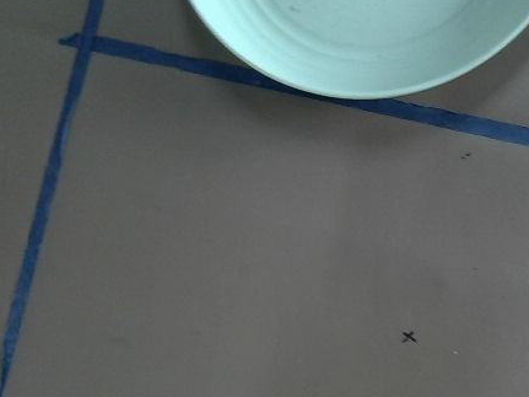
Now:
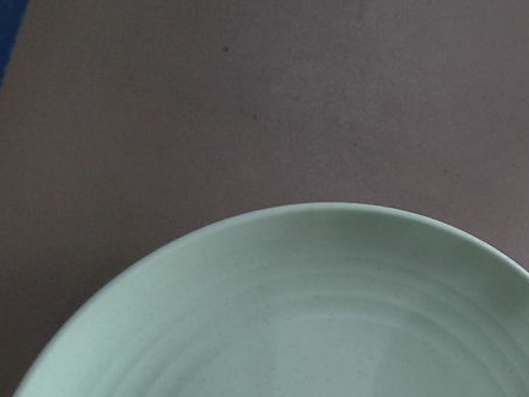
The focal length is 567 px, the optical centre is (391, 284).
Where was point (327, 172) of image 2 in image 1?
out of view
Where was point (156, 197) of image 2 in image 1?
out of view
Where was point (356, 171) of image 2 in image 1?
out of view
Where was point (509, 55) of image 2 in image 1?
out of view
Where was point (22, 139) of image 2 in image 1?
out of view
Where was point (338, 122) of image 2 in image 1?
out of view
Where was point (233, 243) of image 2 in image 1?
out of view
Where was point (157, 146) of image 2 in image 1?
out of view
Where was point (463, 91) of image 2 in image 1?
out of view
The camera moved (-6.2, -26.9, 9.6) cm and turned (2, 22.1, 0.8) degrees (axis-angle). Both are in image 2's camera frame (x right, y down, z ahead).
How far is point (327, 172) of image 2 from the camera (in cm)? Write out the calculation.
Match in image 1: out of view, so can't triangulate
Estimated depth ~ 23.0 cm
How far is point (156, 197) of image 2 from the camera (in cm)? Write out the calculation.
Match in image 1: out of view, so can't triangulate
Estimated depth ~ 21.4 cm
